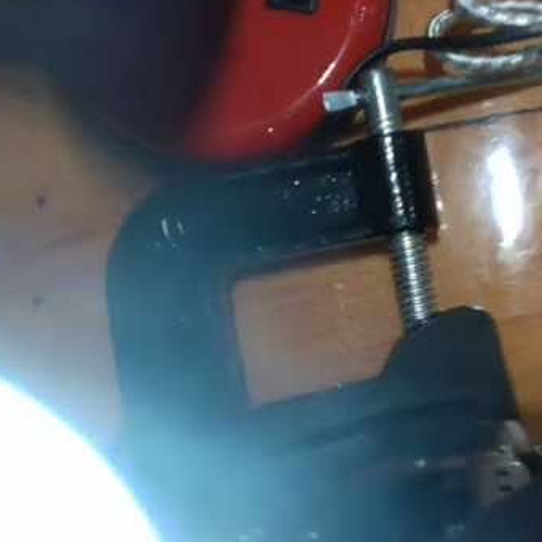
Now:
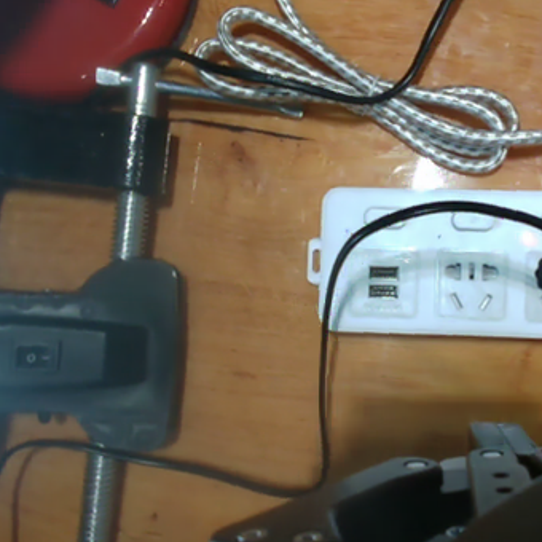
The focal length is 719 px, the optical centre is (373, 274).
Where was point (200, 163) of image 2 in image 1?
[455, 176]
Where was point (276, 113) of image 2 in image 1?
[540, 81]
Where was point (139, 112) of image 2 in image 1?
[388, 130]
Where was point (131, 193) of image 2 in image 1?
[405, 234]
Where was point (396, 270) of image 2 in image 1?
out of view
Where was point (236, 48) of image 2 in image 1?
[487, 8]
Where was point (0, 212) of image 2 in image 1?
[235, 311]
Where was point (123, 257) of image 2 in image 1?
[421, 317]
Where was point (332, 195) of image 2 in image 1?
out of view
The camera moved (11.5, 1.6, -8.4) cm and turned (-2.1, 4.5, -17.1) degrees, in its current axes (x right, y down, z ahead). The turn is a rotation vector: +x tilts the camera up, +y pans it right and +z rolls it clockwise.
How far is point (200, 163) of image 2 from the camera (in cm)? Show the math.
In image 1: (455, 176)
Lens distortion: small
With the camera's turn undone = (455, 176) rotated by (2.1, -4.5, 17.1) degrees = (428, 170)
Parallax in x = 428 - 200 = 228 px
Pixels from centre = 428 - 373 = 55 px
Depth = (focal length * move right - pixels from centre * move ahead) / parallax = (719 * 11.5 - 55 * (-8.4)) / 228 = (8268.5 - (-462)) / 228 = 8730.5 / 228 = 38.3 cm
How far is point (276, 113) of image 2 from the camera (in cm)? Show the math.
In image 1: (540, 81)
Lens distortion: small
With the camera's turn undone = (540, 81) rotated by (2.1, -4.5, 17.1) degrees = (536, 106)
Parallax in x = 536 - 276 = 260 px
Pixels from centre = 536 - 373 = 163 px
Depth = (focal length * move right - pixels from centre * move ahead) / parallax = (719 * 11.5 - 163 * (-8.4)) / 260 = (8268.5 - (-1369.2)) / 260 = 9637.7 / 260 = 37.1 cm
